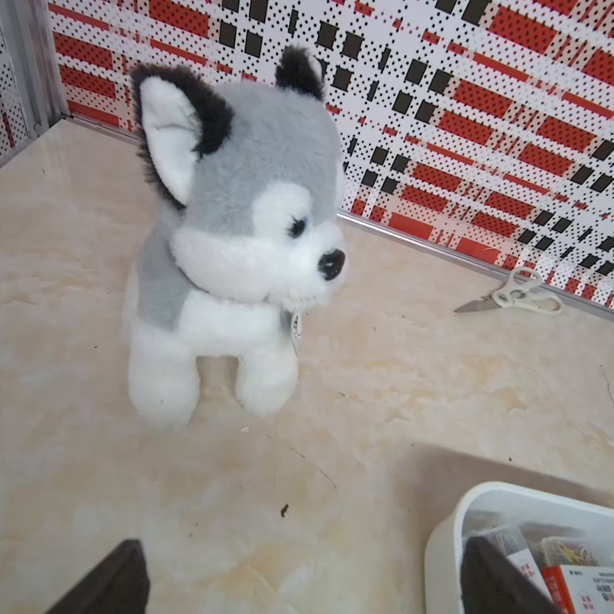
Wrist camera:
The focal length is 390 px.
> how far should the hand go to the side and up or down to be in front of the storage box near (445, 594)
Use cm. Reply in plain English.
Needs 9.2 cm right and 15.8 cm down to point at the storage box near (445, 594).
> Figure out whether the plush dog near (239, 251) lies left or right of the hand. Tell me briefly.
Left!
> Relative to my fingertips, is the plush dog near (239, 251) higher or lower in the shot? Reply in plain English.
In the shot, the plush dog near (239, 251) appears higher than the fingertips.
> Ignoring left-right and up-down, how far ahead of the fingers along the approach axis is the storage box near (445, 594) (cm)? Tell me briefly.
8.8 cm ahead.
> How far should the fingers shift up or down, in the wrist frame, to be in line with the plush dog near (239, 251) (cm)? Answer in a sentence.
The plush dog near (239, 251) is 3.7 cm up.
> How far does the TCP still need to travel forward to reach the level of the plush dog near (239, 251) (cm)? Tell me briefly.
About 13.3 cm along the axis.
